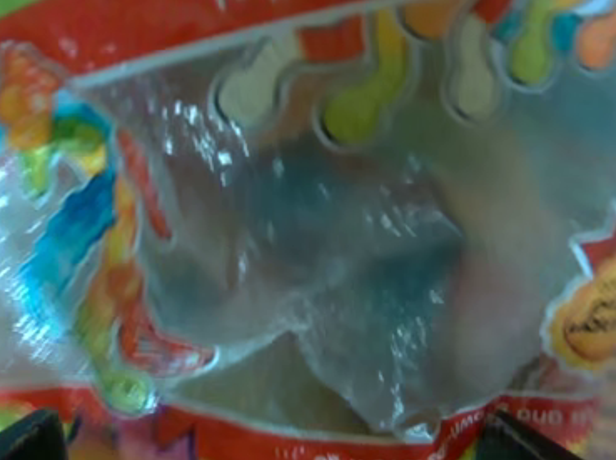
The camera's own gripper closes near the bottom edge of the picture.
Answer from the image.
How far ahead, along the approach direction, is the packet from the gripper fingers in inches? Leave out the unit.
0.5

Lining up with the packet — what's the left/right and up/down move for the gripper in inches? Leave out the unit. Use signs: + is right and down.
[0.1, -1.9]

